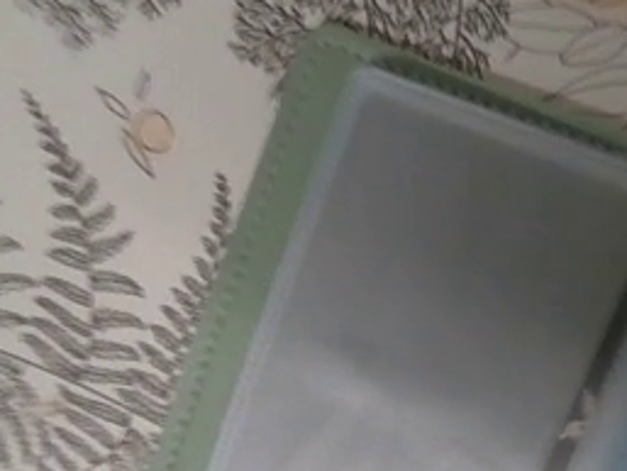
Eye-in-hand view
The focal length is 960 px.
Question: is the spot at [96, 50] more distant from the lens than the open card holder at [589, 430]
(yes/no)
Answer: yes

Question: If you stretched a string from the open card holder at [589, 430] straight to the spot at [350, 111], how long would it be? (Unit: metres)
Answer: 0.067 metres

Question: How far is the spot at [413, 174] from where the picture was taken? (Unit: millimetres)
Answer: 160 millimetres

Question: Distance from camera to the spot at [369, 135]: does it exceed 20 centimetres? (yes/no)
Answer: no

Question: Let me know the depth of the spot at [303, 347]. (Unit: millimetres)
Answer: 165 millimetres

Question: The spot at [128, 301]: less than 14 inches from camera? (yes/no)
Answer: yes

